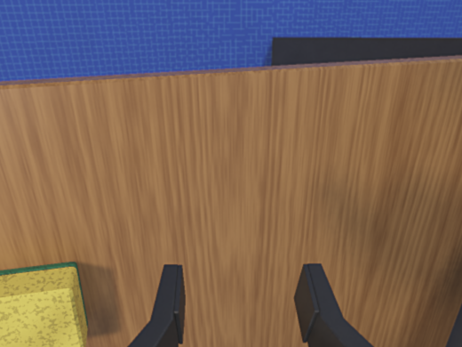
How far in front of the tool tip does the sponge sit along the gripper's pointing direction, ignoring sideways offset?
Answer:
Something like 46 mm.
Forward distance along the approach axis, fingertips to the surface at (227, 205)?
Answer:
131 mm along the approach axis.
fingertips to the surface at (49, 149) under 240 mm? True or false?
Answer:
true
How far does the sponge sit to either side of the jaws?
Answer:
148 mm to the left, more or less.
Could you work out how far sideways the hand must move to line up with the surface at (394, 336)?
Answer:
209 mm to the right, approximately.
